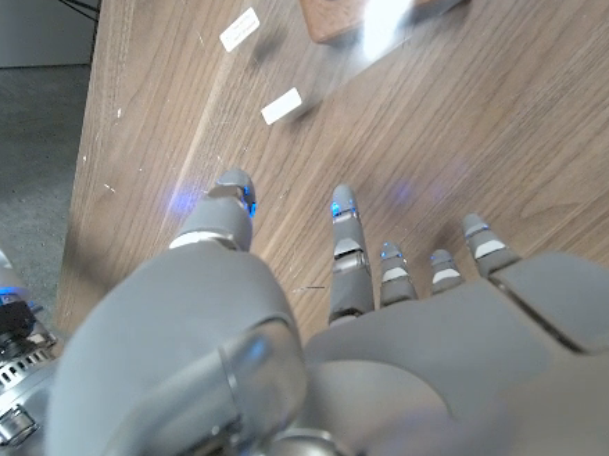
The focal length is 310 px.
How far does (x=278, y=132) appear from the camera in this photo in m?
0.27

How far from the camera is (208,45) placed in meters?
0.26

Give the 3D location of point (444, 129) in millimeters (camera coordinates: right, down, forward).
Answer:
(104, -67, 217)

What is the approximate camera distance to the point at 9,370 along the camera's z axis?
0.852 ft

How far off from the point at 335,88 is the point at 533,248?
197 mm

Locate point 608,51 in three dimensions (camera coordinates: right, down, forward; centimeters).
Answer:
(18.5, -9.9, 16.5)

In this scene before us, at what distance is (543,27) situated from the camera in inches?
6.81

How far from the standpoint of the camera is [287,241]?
0.31 metres

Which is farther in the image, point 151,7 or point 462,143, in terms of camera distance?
point 151,7

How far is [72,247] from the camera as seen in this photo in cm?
43.5

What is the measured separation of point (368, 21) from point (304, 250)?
18.9 centimetres

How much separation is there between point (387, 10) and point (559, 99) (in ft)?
0.42

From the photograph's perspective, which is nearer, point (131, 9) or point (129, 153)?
point (131, 9)

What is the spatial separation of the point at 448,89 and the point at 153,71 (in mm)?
244

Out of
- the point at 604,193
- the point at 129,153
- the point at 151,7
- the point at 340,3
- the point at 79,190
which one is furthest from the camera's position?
the point at 79,190

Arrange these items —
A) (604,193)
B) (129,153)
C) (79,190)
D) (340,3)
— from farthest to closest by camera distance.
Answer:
(79,190)
(129,153)
(604,193)
(340,3)

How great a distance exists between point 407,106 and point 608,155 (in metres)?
0.14

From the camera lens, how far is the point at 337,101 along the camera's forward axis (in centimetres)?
23.8

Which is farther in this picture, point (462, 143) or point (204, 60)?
point (204, 60)

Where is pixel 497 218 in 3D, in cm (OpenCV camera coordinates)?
(15.4, -0.7, 22.7)

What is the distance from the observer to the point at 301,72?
239mm

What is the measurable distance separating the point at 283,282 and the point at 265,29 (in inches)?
8.38

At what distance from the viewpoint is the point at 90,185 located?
1.226 feet
